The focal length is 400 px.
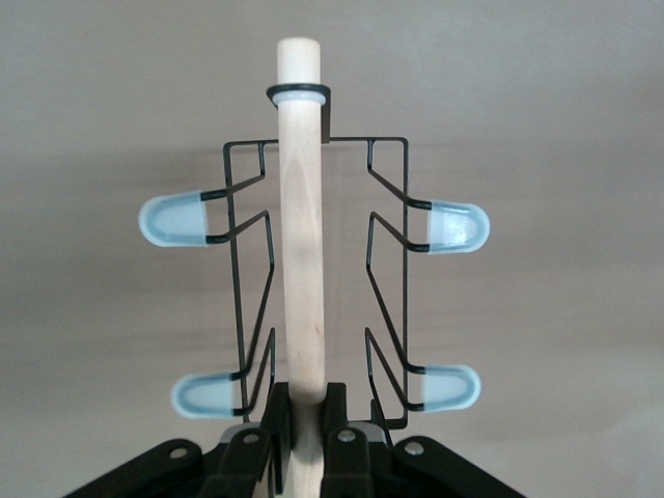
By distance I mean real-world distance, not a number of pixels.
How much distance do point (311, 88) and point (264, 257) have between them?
0.323 metres

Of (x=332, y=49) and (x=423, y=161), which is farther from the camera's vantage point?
(x=423, y=161)

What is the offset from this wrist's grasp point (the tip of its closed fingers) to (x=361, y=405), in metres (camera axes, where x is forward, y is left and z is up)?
(0.345, -0.044, -0.130)

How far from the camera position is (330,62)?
36.6 centimetres

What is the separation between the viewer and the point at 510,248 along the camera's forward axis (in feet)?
1.501

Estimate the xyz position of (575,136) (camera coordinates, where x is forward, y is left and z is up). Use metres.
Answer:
(0.419, -0.252, 0.123)

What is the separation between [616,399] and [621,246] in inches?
9.53

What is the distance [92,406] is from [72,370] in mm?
52

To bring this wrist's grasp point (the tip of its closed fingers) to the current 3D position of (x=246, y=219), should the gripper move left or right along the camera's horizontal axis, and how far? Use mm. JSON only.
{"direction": "left", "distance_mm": 80}

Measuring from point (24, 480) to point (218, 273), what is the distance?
371 millimetres

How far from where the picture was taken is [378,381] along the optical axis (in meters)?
0.501

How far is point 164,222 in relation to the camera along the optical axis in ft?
0.453

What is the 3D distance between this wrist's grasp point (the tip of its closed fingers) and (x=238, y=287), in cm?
28.7

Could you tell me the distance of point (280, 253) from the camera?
1.396ft

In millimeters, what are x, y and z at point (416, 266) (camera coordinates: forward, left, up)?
(452, -91, -14)

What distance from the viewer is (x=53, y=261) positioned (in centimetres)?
40.1

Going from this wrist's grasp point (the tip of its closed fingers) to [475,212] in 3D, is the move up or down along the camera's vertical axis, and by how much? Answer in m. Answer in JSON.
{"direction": "up", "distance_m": 0.078}

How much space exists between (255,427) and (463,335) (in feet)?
1.361

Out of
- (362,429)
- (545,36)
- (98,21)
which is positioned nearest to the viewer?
(362,429)

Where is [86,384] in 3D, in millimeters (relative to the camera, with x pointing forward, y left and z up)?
(456, 284, -150)

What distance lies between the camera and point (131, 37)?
340mm

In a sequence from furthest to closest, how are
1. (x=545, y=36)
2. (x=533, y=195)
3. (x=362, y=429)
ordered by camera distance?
(x=533, y=195), (x=545, y=36), (x=362, y=429)

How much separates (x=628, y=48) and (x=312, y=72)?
1.414ft

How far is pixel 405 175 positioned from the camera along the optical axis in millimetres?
412

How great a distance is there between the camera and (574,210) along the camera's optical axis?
0.449 metres

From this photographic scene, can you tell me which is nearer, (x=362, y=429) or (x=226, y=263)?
(x=362, y=429)

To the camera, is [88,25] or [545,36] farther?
[545,36]
